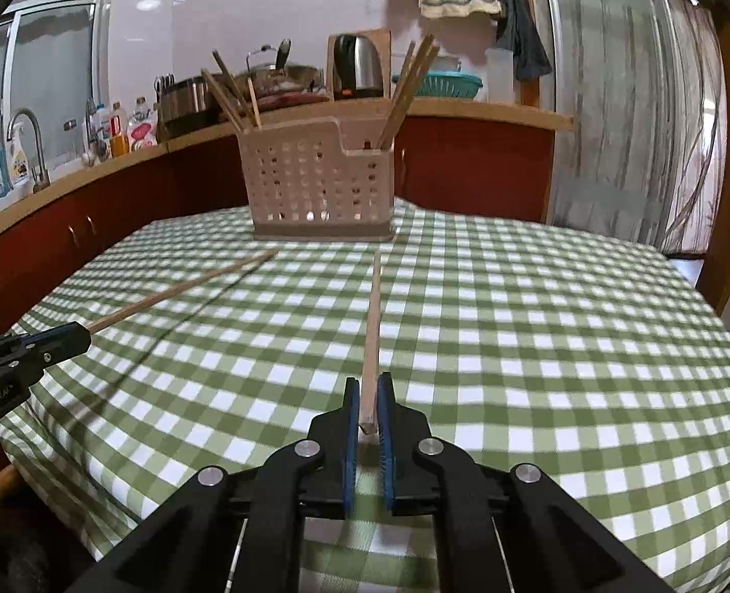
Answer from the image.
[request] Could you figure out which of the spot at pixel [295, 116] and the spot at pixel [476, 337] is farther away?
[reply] the spot at pixel [295, 116]
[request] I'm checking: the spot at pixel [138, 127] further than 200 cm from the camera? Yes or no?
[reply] no
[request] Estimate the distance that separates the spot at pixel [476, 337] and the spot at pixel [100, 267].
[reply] 56.6 cm
